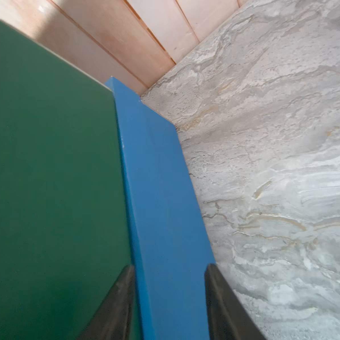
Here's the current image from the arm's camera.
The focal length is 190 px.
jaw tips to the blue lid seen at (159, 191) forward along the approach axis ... 8.5cm
